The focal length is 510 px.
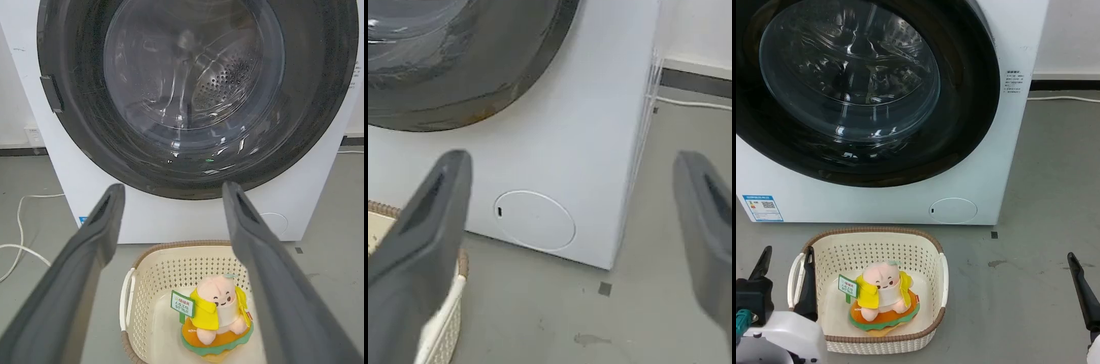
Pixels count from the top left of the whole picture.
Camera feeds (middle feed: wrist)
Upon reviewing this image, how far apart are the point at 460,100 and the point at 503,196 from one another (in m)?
0.181

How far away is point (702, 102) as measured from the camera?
3.460 feet

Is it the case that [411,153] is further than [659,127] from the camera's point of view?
No

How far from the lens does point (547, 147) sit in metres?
0.580

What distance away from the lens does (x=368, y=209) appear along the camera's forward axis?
23.92 inches

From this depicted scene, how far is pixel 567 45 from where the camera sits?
48.5 cm

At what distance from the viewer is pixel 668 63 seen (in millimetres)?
1047

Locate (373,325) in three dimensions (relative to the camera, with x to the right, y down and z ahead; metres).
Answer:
(-0.025, 0.020, 0.073)

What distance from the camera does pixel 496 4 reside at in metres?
0.439

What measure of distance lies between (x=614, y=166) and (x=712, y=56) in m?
0.568

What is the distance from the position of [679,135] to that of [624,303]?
1.325 feet

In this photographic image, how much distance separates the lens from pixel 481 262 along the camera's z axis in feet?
2.432

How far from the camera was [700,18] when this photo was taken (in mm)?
970

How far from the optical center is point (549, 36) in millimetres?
433

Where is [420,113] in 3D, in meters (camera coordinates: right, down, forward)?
(-0.139, -0.076, 0.544)

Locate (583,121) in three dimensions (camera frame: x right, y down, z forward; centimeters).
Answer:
(3.5, -6.7, 54.2)

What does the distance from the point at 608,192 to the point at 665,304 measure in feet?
0.671

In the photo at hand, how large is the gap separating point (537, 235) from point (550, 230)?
27 millimetres

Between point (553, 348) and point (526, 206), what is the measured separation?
18.0 centimetres
